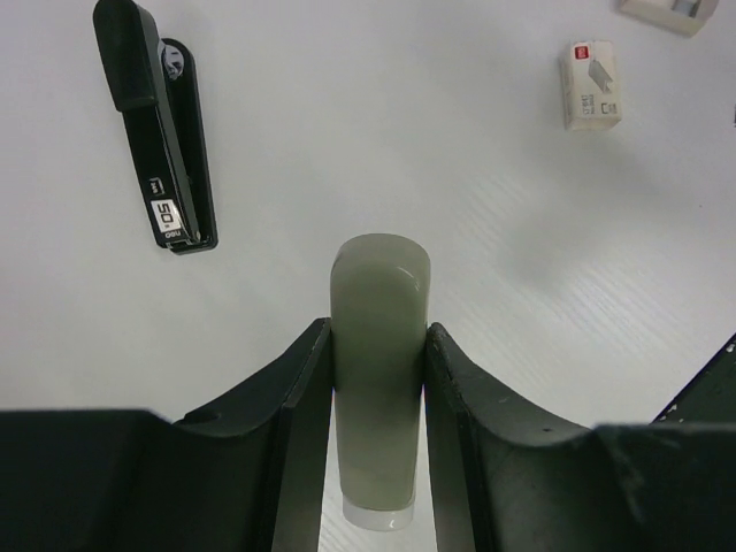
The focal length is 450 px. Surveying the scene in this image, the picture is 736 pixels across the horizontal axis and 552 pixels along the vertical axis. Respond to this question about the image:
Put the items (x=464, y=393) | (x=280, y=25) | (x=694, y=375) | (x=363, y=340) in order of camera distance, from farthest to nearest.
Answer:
(x=280, y=25) > (x=694, y=375) > (x=363, y=340) > (x=464, y=393)

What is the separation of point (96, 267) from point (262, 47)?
19.4cm

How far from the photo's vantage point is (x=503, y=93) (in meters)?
0.309

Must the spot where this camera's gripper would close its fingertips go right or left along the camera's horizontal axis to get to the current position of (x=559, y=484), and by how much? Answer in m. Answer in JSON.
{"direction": "right", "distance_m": 0.017}

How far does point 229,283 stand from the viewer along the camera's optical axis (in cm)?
30.6

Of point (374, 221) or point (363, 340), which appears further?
point (374, 221)

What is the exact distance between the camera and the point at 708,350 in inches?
11.51

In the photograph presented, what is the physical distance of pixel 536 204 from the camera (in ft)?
0.993

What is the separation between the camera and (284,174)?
0.310 m

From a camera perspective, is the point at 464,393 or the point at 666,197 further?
the point at 666,197

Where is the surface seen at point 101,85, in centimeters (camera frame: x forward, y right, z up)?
(31.9, -19.6, 13.7)

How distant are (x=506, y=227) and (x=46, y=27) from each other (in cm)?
36.0

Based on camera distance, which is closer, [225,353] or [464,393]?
[464,393]

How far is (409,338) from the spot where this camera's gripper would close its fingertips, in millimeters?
26

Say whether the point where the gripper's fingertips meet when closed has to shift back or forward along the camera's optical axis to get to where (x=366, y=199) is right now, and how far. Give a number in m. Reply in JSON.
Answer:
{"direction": "forward", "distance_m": 0.158}

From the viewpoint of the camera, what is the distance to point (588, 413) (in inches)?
11.51

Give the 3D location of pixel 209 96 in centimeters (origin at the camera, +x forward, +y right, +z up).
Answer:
(31.6, -11.6, 12.8)

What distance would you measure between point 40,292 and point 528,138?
35.5cm

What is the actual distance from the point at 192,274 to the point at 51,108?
16.1 centimetres

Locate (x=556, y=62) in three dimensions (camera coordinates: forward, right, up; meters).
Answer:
(0.309, 0.126, 0.149)

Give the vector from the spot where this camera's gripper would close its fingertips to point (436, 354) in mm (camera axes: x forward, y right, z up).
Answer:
(-35, 15, -1)

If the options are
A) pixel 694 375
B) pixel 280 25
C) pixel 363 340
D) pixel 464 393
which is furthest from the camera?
pixel 280 25

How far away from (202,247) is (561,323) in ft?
0.805

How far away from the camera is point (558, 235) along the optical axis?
11.84 inches

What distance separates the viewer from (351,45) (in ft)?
1.033

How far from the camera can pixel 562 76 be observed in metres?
0.304
